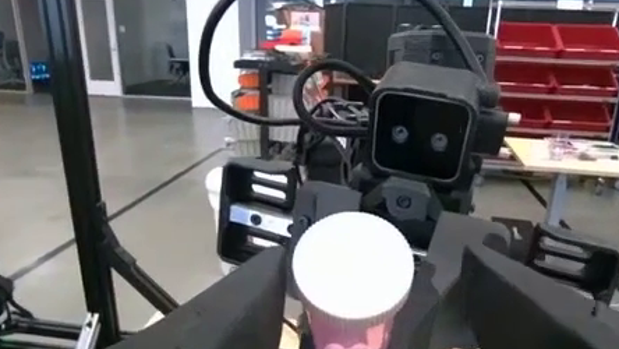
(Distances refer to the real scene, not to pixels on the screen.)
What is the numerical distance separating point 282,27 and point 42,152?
9.908ft

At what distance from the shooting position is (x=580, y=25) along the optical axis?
3.948 m

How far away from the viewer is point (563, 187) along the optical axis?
256.1 centimetres

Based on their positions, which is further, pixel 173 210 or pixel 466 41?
pixel 173 210

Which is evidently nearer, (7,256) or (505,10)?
(7,256)

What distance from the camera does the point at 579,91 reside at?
3.987 m

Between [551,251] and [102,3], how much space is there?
21.482 feet

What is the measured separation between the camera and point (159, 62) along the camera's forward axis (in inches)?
239.59

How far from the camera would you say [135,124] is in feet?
18.780

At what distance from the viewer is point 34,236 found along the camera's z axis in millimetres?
3095

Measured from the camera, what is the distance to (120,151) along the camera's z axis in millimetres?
5074

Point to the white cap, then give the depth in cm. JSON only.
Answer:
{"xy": [353, 267], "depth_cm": 10.4}

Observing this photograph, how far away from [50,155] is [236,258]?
5.215 meters

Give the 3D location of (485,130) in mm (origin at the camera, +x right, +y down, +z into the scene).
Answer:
(83, -21, 208)

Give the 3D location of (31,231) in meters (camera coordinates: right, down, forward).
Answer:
(-1.911, 0.391, 3.161)

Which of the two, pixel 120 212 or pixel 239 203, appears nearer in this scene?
pixel 239 203

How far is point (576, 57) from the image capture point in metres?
3.932

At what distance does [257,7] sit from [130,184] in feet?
8.718
